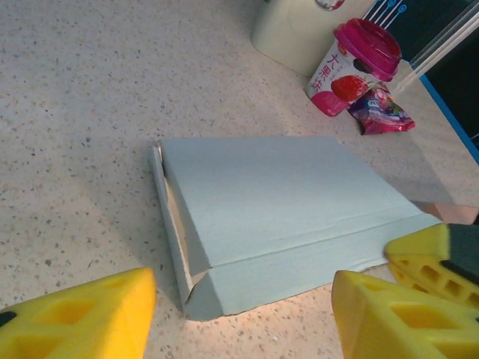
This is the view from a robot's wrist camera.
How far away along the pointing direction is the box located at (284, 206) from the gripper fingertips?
Approx. 10.9 cm
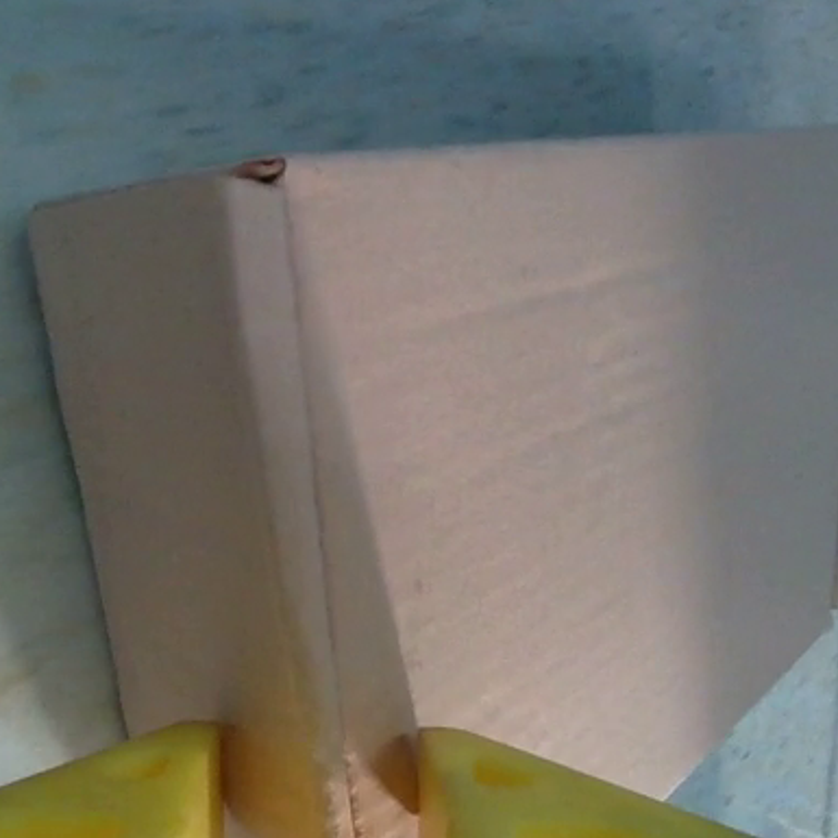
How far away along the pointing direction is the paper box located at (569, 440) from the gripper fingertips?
Approx. 2.8 cm
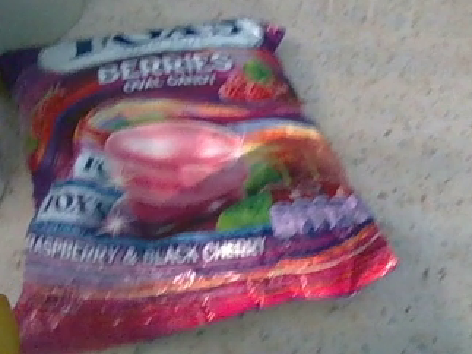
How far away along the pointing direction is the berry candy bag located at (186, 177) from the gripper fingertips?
Approx. 10.1 cm
